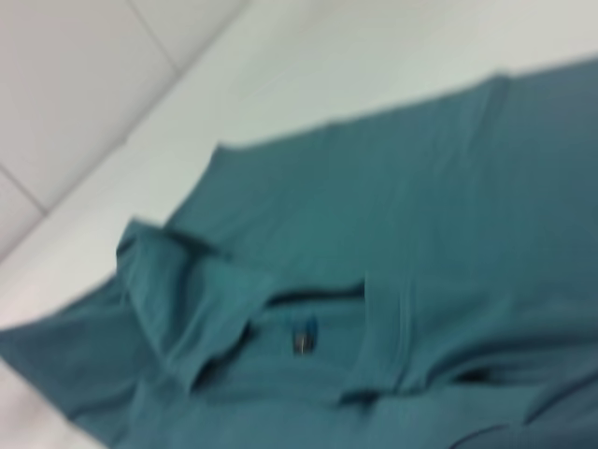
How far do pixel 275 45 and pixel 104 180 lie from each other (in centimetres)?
40.5

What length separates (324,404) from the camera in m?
0.36

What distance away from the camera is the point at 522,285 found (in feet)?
1.15

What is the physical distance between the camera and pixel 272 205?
594mm

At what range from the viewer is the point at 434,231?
1.416ft

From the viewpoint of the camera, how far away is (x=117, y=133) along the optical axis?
1057mm

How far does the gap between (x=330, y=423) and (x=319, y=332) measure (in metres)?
0.08

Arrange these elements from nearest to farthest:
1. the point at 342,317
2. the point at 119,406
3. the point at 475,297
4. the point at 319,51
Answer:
the point at 475,297
the point at 342,317
the point at 119,406
the point at 319,51

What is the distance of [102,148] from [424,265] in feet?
2.62

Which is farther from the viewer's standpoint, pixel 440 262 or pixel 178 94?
pixel 178 94

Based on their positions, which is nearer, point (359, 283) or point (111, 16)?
point (359, 283)

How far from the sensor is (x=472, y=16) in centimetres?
70.1

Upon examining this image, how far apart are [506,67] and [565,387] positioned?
36.9 centimetres

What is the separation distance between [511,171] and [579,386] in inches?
7.54

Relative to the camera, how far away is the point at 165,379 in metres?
0.46

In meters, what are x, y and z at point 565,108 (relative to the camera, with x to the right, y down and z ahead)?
(0.210, -0.094, 0.460)

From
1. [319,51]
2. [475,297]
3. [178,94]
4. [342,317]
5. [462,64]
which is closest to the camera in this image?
[475,297]

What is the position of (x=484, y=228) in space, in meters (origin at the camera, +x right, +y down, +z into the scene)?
(0.128, 0.002, 0.406)

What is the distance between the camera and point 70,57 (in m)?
0.98

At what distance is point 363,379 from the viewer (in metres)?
0.35

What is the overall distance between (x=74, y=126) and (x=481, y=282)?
845mm

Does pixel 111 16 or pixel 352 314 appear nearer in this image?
pixel 352 314

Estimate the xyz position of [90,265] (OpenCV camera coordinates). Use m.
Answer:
(-0.286, 0.052, 0.762)
